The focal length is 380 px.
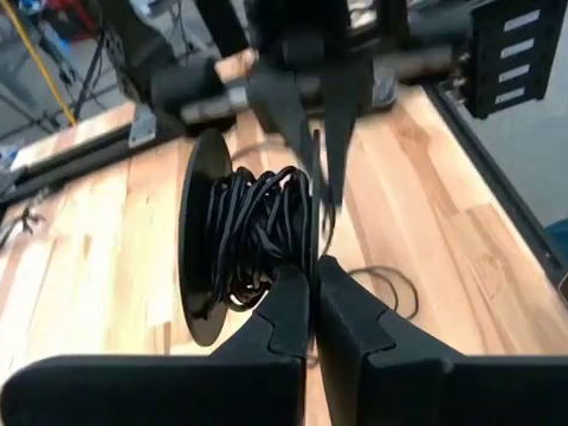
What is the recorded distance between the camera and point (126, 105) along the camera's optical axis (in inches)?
29.15

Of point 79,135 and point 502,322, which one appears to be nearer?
point 502,322

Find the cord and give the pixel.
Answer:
(268, 230)

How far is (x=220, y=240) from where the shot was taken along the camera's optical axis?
0.125m

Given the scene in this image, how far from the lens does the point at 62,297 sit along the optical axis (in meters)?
0.500

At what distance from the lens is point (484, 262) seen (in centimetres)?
35.1

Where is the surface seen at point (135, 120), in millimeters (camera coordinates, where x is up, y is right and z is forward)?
(163, -261, 664)

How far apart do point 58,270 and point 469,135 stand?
1.861ft

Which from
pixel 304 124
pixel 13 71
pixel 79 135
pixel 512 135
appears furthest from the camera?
pixel 13 71

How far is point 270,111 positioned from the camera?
0.726 ft

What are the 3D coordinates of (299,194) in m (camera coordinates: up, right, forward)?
(0.006, 0.005, 0.124)

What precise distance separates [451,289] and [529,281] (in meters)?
0.062

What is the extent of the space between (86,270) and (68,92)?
2.691 meters

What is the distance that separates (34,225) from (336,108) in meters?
0.604

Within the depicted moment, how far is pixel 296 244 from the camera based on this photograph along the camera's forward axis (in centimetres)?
11.9

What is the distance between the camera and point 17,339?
483 mm

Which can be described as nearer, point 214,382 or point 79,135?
point 214,382

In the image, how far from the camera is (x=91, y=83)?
2.602 m
